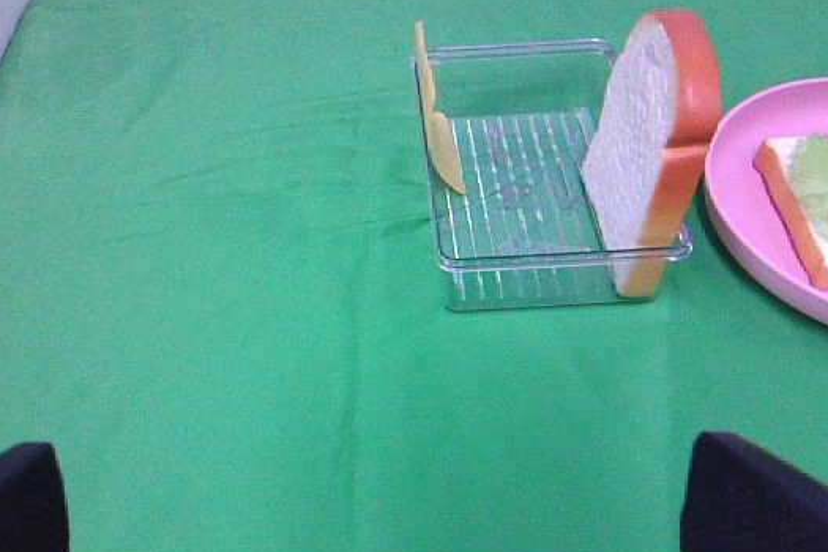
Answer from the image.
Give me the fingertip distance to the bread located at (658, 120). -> Distance is 30.8 centimeters.
